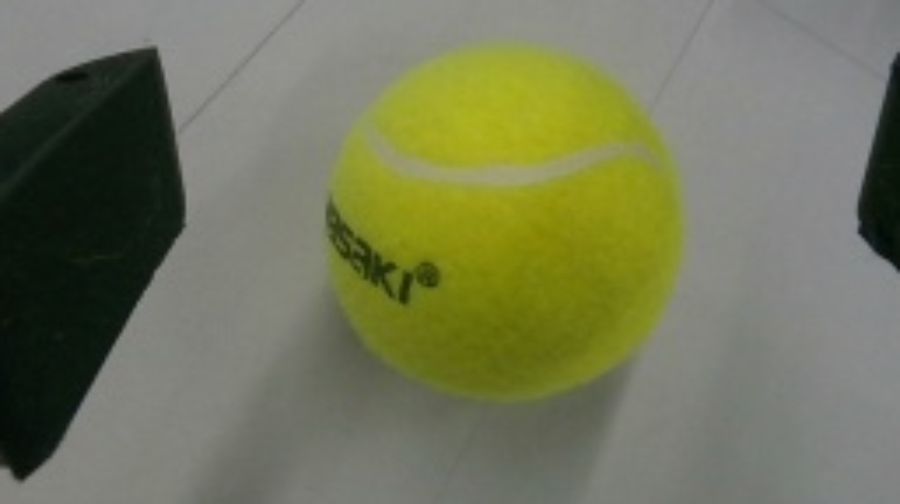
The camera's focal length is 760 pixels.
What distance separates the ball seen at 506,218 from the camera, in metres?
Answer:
0.116
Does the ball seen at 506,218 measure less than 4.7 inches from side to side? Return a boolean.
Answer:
True
